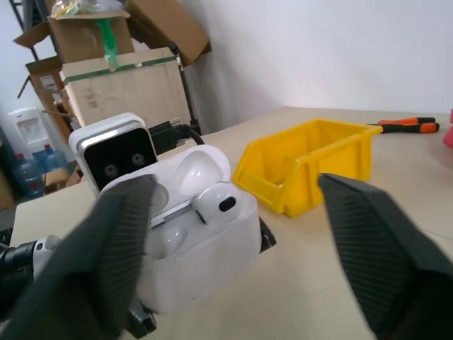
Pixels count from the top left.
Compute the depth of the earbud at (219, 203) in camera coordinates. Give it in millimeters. roughly 112 mm
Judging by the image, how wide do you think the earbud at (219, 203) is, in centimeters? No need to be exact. roughly 2 cm
